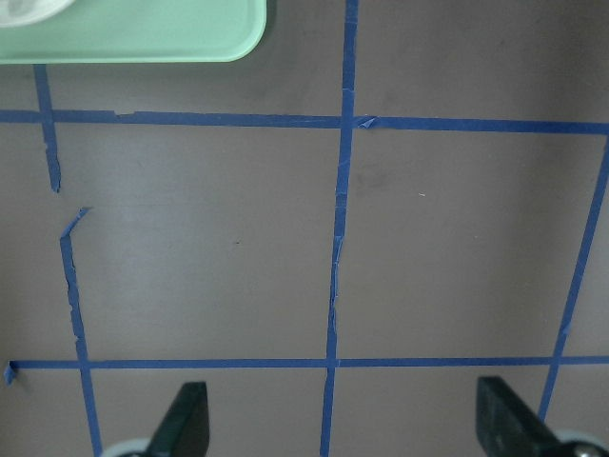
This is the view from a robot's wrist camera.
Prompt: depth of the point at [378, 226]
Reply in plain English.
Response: The camera sees the point at [378, 226] at a depth of 403 mm.

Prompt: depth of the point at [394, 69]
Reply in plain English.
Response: The camera sees the point at [394, 69] at a depth of 357 mm.

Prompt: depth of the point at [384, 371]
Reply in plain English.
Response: The camera sees the point at [384, 371] at a depth of 459 mm.

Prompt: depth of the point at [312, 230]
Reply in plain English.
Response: The camera sees the point at [312, 230] at a depth of 401 mm.

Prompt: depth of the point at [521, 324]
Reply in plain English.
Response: The camera sees the point at [521, 324] at a depth of 448 mm.

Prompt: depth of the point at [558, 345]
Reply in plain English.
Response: The camera sees the point at [558, 345] at a depth of 460 mm.

